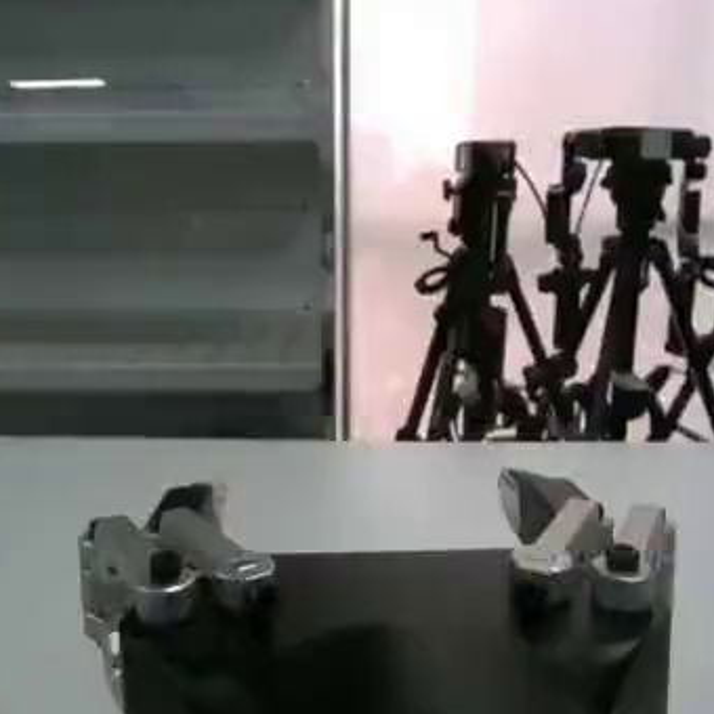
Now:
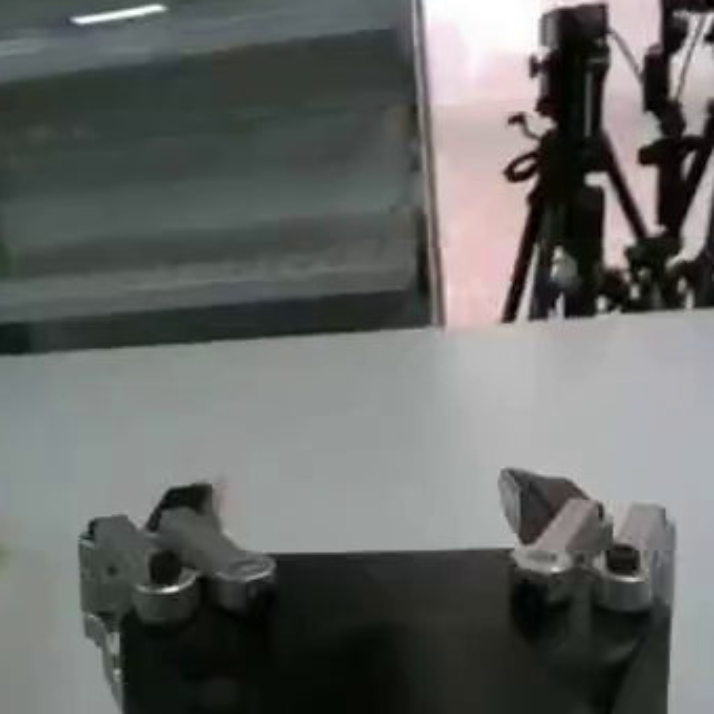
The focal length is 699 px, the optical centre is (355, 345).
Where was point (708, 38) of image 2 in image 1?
[604, 183]
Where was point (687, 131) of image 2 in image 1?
[584, 264]
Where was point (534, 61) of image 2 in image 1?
[448, 185]
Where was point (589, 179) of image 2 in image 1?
[492, 299]
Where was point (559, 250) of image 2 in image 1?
[462, 363]
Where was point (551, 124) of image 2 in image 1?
[461, 244]
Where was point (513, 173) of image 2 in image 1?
[424, 284]
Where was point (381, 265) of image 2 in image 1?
[287, 363]
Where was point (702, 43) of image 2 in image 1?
[598, 186]
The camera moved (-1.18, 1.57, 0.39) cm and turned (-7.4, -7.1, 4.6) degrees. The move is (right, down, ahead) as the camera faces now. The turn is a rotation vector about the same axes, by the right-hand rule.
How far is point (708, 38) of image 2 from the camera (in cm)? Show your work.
Same point in image 1: (604, 183)
Lens distortion: small
With the camera's turn undone = (604, 183) rotated by (7.4, 7.1, -4.6) degrees = (701, 47)
Parallax in y = 47 - 38 = 9 px, too small to triangulate
Depth ≈ 105.0 cm
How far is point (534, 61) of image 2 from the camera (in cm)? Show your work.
Same point in image 1: (448, 185)
Lens distortion: small
With the camera's turn undone = (448, 185) rotated by (7.4, 7.1, -4.6) degrees = (526, 70)
Parallax in y = 70 - 61 = 9 px, too small to triangulate
Depth ≈ 106.2 cm
